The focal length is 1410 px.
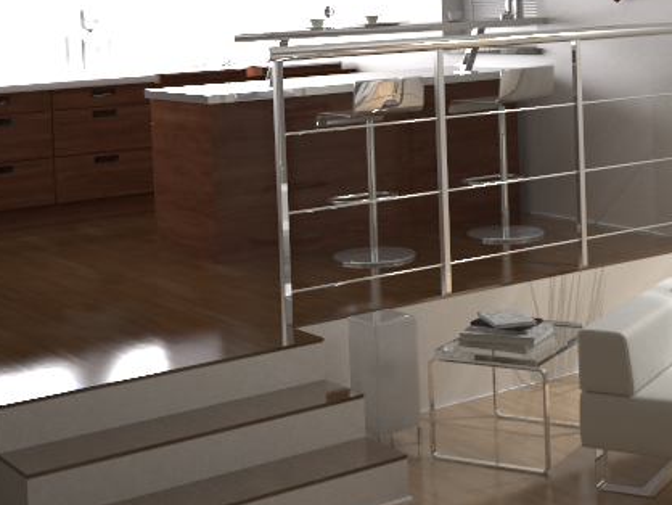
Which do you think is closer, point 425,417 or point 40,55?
point 425,417

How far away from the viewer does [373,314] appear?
5407 mm

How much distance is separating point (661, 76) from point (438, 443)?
2333 millimetres

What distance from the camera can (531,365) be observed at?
4966 mm

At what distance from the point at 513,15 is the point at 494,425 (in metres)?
2.68

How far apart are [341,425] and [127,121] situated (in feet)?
12.0

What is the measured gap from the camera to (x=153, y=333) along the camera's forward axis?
5403 mm

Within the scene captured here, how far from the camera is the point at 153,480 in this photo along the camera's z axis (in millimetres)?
4624

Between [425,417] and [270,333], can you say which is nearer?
[270,333]

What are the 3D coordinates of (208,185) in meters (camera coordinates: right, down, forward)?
(-0.59, -0.32, 6.65)

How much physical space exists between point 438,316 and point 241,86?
1.88 m

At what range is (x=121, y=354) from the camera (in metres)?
5.12

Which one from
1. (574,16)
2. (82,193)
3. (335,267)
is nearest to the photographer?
(335,267)

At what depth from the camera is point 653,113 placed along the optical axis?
6.78 m

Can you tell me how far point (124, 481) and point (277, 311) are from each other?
49.7 inches

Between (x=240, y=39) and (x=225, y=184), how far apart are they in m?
0.70

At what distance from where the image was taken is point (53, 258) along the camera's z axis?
23.1 ft

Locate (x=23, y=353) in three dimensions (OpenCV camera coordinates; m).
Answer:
(-1.11, 0.34, 5.22)

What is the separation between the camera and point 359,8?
8819mm

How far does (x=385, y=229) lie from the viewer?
282 inches

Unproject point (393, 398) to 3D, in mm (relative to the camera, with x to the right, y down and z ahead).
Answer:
(214, 526, 5325)

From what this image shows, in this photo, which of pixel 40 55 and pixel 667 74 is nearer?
pixel 667 74

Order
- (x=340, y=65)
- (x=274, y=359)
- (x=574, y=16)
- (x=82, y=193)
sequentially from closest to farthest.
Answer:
(x=274, y=359) → (x=574, y=16) → (x=82, y=193) → (x=340, y=65)
